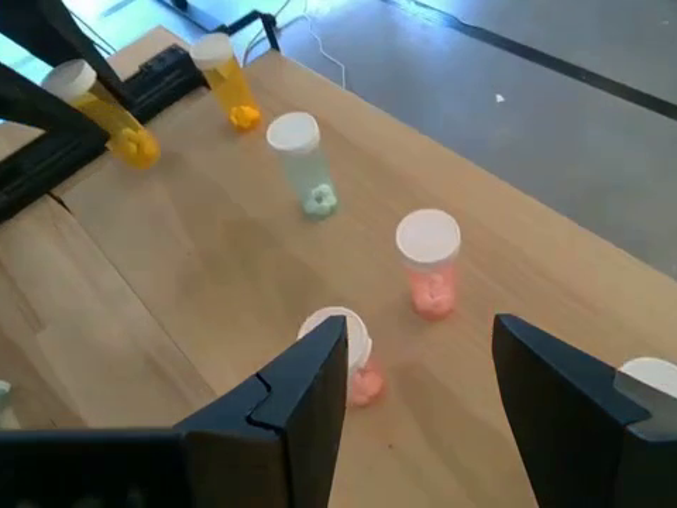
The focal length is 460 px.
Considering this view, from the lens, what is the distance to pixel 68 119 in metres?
0.246

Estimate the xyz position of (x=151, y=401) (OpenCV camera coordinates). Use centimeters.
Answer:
(-15.7, 12.5, 40.3)

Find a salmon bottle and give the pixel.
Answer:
(354, 353)

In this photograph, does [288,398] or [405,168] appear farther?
[405,168]

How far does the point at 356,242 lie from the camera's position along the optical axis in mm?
264

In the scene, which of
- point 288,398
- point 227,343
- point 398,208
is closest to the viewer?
point 288,398

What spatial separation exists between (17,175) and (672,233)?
4.924ft

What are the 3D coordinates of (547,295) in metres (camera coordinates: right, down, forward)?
(0.107, 0.021, 0.223)

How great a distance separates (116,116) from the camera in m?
0.258

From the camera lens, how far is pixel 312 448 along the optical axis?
2.77 inches

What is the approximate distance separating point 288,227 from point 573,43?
193.2cm

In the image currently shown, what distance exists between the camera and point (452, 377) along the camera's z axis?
0.213 m

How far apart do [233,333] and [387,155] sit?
0.472ft

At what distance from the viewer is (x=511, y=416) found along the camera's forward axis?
0.300ft

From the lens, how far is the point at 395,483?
0.196 metres

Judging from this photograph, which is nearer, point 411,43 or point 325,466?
point 325,466

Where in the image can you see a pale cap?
(657, 381)

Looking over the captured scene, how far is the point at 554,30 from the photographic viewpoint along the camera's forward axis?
178.9 centimetres

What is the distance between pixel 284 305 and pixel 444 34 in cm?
198.5
